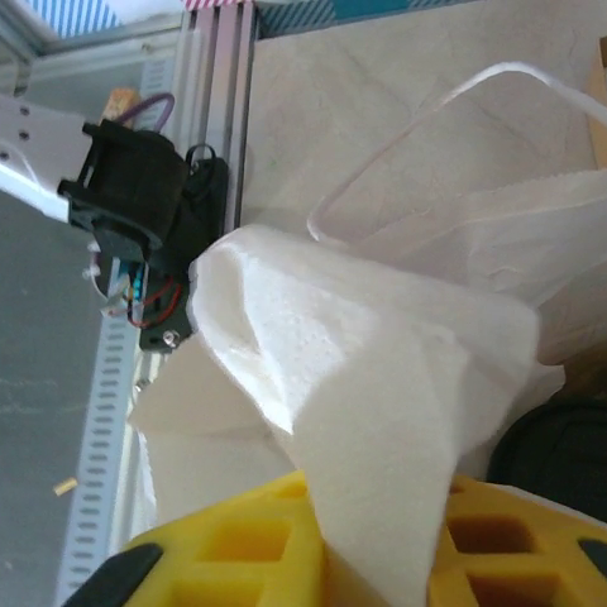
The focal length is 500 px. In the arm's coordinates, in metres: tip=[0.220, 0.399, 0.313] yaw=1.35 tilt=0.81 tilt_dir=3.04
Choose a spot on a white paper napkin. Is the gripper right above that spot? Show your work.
White paper napkin: at (366, 367)
Spot straight below the gripper: (367, 492)
Error right in the picture ≈ 0.005 m
Error up in the picture ≈ 0.016 m
Picture right, in the arm's axes = (cos(yaw), sin(yaw)) = (cos(1.35), sin(1.35)) = (0.219, 0.976)
Picture up, in the arm's axes = (-sin(yaw), cos(yaw)) = (-0.976, 0.219)
Move = error right · picture right + error up · picture up = 0.005 · (0.219, 0.976) + 0.016 · (-0.976, 0.219) = (-0.015, 0.008) m
Goal = tip + move = (0.220, 0.399) + (-0.015, 0.008) = (0.205, 0.407) m
Length of the move = √((-0.015)² + 0.008²) = 0.017 m
Lined up (within 0.02 m)? 0.017 < 0.02, so yes
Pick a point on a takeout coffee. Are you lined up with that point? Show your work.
Takeout coffee: at (600, 468)
Spot straight below the gripper: (367, 492)
Error right in the picture ≈ 0.084 m
Error up in the picture ≈ 0.006 m
Picture right, in the arm's axes = (cos(yaw), sin(yaw)) = (cos(1.35), sin(1.35)) = (0.219, 0.976)
Picture up, in the arm's axes = (-sin(yaw), cos(yaw)) = (-0.976, 0.219)
Move = error right · picture right + error up · picture up = 0.084 · (0.219, 0.976) + 0.006 · (-0.976, 0.219) = (0.013, 0.083) m
Goal = tip + move = (0.220, 0.399) + (0.013, 0.083) = (0.233, 0.482) m
Length of the move = √(0.013² + 0.083²) = 0.084 m
Lined up (within 0.02 m)? 0.084 ≥ 0.02, so no
